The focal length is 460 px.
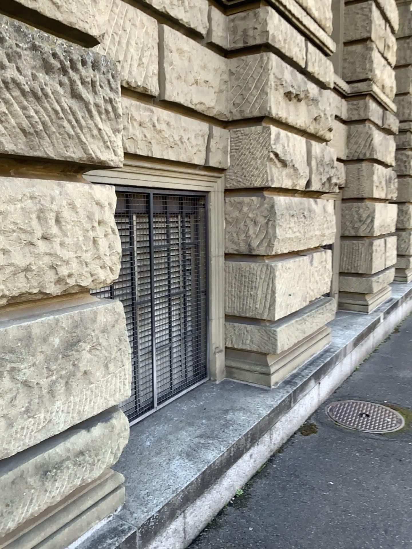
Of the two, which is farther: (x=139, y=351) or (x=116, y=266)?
(x=139, y=351)

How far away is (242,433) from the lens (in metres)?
2.83

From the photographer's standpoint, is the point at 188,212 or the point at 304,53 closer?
the point at 188,212

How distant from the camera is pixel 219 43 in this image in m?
3.25

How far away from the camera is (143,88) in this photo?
2.55 metres

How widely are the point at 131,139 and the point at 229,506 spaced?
2167mm

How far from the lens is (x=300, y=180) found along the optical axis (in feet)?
12.4

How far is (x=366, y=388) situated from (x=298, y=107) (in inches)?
107

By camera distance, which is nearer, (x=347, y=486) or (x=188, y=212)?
(x=347, y=486)

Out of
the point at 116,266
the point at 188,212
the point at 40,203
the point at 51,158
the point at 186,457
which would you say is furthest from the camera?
the point at 188,212

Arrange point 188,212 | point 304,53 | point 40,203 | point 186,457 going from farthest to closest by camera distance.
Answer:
point 304,53 → point 188,212 → point 186,457 → point 40,203

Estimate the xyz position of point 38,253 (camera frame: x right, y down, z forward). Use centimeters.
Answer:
(-58, -5, 160)

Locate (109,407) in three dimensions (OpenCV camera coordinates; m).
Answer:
(-0.42, 0.61, 1.99)

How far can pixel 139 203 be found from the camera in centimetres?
287

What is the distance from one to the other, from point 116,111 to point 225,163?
1.69 m

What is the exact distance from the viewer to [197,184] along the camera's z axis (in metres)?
3.27

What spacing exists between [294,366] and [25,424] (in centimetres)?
264

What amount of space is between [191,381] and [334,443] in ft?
3.82

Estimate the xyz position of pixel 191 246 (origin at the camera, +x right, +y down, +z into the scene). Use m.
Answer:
(-0.11, -0.17, 3.45)

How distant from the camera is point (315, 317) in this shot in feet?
13.8

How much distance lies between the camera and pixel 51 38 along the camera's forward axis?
5.23 feet

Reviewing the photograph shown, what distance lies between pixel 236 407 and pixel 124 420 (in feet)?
4.34

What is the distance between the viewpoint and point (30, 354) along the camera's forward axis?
158cm
